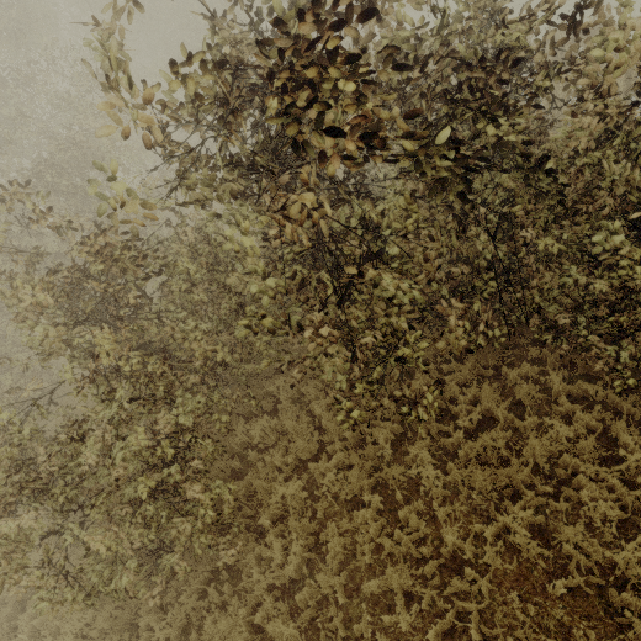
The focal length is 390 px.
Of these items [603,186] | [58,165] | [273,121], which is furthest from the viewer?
[58,165]

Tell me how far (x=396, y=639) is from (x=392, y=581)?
85 cm

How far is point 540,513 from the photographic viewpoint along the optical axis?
5.63 m

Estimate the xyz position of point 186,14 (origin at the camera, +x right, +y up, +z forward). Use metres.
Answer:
(-6.59, 15.16, 19.72)

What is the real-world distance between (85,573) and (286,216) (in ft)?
18.4

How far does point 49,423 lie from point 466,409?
10.8 metres

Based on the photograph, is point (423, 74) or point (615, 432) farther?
point (615, 432)

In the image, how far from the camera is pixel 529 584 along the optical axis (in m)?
5.14

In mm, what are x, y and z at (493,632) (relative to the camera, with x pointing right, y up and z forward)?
(2160, -3885, 4846)

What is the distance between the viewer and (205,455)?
20.9ft

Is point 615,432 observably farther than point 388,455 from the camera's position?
No

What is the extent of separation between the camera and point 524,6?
480cm

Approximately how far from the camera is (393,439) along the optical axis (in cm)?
732

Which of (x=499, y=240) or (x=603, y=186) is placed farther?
(x=499, y=240)

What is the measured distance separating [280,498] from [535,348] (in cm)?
537

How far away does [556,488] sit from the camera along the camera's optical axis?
5761mm

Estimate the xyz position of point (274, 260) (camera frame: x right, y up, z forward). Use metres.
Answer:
(-0.64, 0.84, 5.59)

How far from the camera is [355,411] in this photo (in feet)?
18.6

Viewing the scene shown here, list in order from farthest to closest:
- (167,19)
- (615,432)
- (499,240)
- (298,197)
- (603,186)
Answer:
(167,19), (615,432), (499,240), (603,186), (298,197)

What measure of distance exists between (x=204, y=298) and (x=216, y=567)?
186 inches

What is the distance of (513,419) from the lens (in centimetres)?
660

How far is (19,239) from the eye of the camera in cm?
1135

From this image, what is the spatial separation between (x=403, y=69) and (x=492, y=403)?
5.39 metres
